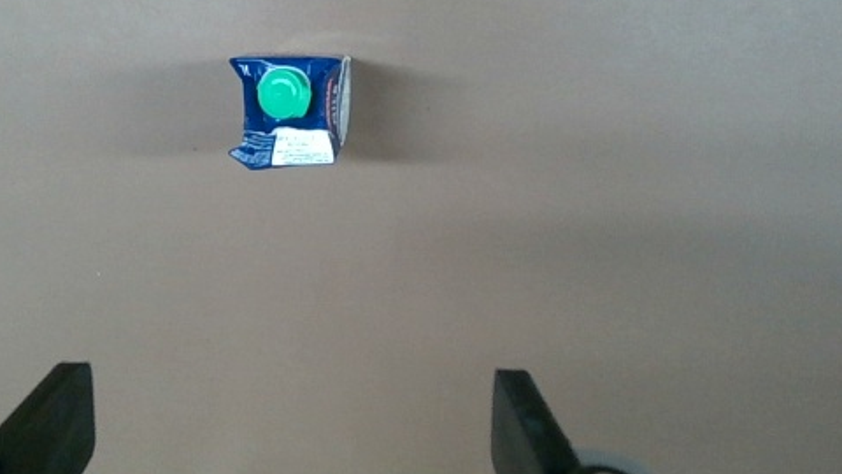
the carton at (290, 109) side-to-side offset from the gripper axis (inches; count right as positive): -0.8
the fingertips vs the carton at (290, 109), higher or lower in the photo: lower
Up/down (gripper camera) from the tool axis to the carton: up
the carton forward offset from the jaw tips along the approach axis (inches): 10.5
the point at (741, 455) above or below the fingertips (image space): below
